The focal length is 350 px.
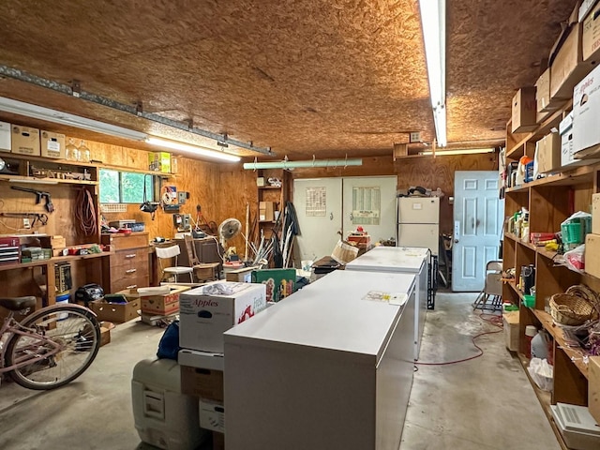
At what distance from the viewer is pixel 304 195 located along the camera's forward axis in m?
7.30

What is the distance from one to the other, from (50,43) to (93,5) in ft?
2.18

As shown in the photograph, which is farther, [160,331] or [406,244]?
[406,244]

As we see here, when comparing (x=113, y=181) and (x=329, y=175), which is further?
(x=329, y=175)

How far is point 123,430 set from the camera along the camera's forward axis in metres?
2.31

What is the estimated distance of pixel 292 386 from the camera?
1.36 metres

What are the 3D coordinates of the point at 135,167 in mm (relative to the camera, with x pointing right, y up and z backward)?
(-2701, 947, -5828)

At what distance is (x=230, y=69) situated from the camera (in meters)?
2.61

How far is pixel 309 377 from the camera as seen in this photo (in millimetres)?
1334

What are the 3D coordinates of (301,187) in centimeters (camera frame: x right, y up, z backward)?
(3, 78, -733)

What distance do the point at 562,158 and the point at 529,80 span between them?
3.62 ft

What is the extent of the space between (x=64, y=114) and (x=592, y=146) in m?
3.68

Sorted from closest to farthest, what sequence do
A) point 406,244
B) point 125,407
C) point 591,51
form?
point 591,51 < point 125,407 < point 406,244

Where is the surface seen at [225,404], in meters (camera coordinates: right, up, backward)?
(-0.31, -0.75, -1.49)

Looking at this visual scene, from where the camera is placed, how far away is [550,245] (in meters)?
2.43

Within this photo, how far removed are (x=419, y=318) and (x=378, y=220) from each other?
3604 mm

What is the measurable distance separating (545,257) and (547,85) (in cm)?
126

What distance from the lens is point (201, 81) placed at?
2840 millimetres

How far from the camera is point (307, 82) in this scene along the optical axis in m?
2.87

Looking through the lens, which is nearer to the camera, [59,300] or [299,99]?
[299,99]

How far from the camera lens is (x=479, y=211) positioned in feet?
19.5

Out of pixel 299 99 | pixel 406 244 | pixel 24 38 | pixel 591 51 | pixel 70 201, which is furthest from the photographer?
pixel 406 244

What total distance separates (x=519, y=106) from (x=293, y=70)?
1.84 meters
